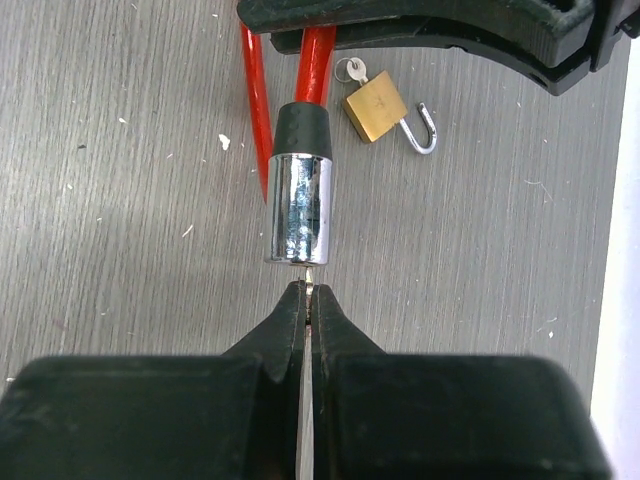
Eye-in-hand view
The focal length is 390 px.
**Need the farther of the chrome barrel @ column 298, row 210 and the brass padlock @ column 377, row 105 from the camera.**
Farther: the brass padlock

**The surface at column 420, row 26 vs the surface at column 200, row 168, which is nearer the lens?**
The surface at column 420, row 26 is closer to the camera.

**Can you measure the chrome barrel @ column 298, row 210 to the brass padlock @ column 377, row 105? No need to be exact.**
They're about 8 inches apart.

**How far from the surface at column 190, row 246 is the surface at column 170, row 207? No need to be exact.**
roughly 1 inch

**Give me the range from the camera to the surface at column 190, row 246. No need to be exact.**
About 10 inches.

